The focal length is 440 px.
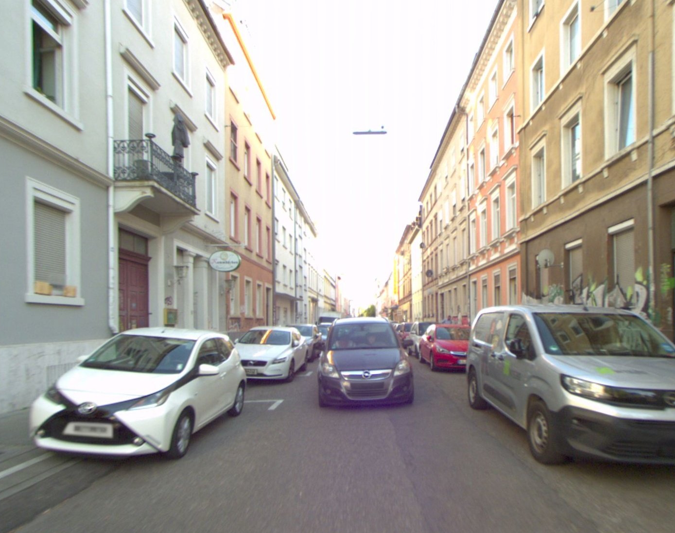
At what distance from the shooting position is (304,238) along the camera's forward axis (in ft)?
138

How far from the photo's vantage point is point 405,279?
68519 millimetres

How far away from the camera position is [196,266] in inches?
626

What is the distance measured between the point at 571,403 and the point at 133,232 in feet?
34.7

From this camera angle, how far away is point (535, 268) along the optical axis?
16.0 m

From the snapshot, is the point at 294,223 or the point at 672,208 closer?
the point at 672,208

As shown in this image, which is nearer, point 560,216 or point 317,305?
point 560,216

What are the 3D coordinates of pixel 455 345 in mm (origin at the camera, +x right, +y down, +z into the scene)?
(3599, 2430, 13038)

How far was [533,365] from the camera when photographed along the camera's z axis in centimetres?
495

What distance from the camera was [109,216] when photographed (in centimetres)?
1018

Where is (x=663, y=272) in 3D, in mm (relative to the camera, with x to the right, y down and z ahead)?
(6786, 140, 8957)

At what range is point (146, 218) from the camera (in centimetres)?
1202

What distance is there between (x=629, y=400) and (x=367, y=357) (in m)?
4.37

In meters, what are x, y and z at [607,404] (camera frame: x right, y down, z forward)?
(2.47, 1.26, 3.81)

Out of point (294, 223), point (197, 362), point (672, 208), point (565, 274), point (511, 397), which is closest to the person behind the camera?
point (511, 397)

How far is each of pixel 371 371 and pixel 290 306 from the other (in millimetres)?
25786

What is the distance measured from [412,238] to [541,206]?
39666 millimetres

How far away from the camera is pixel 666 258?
897 cm

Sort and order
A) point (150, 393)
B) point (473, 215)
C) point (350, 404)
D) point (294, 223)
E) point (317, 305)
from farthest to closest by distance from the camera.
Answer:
point (317, 305), point (294, 223), point (473, 215), point (350, 404), point (150, 393)

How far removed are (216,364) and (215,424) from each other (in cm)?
86

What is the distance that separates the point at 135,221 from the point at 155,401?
7.62 meters

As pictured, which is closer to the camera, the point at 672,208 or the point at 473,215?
the point at 672,208

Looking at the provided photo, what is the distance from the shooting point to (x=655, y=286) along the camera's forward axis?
356 inches
